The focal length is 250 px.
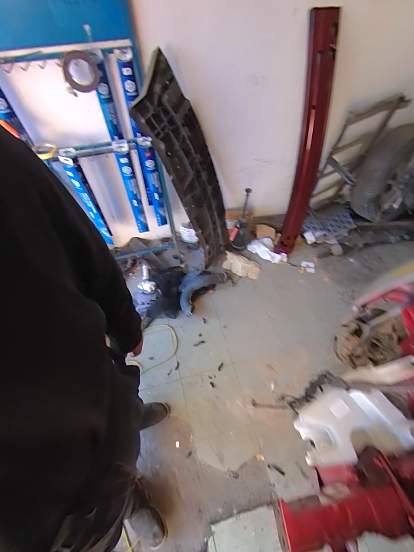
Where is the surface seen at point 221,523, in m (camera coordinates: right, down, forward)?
(0.063, 1.071, 1.080)

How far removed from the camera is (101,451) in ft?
0.930

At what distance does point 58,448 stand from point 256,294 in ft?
5.015

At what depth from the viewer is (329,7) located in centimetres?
100.2

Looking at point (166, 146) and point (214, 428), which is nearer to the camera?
point (166, 146)

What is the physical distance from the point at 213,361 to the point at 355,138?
161.6 cm

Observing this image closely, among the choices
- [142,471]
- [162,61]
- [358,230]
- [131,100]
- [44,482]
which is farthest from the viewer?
[358,230]

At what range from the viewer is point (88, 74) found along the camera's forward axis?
0.934 m

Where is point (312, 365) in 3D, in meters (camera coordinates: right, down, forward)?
(0.581, 0.495, 1.375)

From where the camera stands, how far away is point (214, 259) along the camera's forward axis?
1.791 m

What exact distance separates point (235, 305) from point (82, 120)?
49.79 inches

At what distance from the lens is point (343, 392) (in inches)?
23.33

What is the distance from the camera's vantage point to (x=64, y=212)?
0.292m

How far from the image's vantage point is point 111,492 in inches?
12.17

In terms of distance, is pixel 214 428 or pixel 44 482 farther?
pixel 214 428

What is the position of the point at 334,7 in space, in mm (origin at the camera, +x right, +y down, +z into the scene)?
(513, -1078, 1001)

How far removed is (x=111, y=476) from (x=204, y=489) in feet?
3.677

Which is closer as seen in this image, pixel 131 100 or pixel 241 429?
pixel 131 100

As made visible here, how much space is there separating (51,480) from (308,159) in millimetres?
1793

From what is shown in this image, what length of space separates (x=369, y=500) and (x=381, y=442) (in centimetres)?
13.1

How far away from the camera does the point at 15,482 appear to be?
0.621 feet

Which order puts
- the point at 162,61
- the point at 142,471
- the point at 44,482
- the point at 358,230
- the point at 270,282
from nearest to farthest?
1. the point at 44,482
2. the point at 162,61
3. the point at 142,471
4. the point at 270,282
5. the point at 358,230

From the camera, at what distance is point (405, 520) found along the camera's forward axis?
42.8cm
